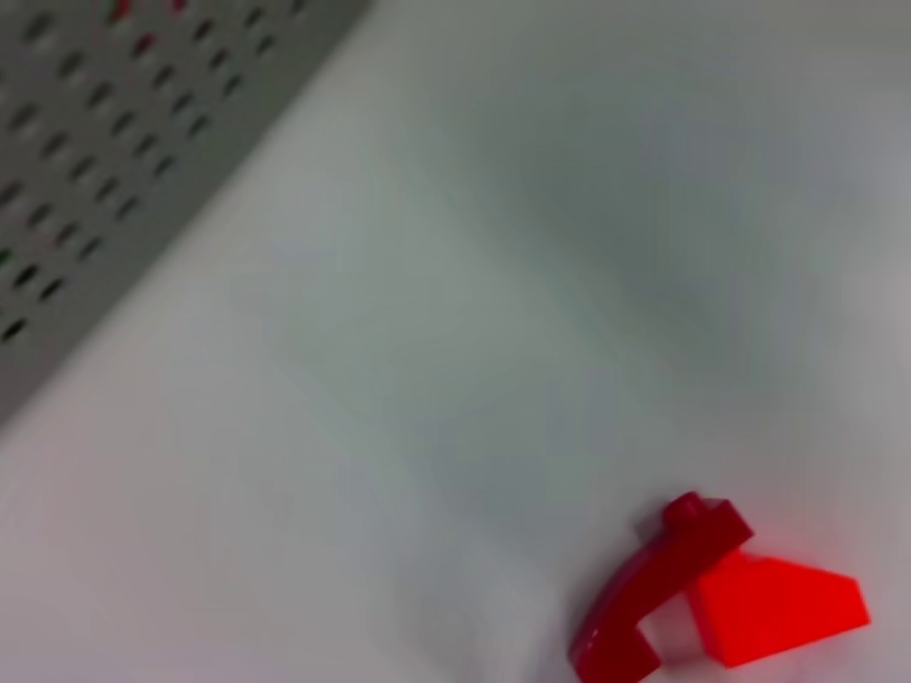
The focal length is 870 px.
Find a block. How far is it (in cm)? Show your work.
Location: (719, 598)
Endpoints: (696, 621), (841, 575)
Size in pixels = sqrt((841 - 696)^2 + (621 - 575)^2) = 152 px
Actual size ≈ 3.4 cm
Distance = focal length * actual size / size in pixels = 870 * 3.4 / 152 = 19.5 cm
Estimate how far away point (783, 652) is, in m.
0.188
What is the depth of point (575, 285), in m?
0.200
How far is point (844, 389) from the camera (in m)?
0.196
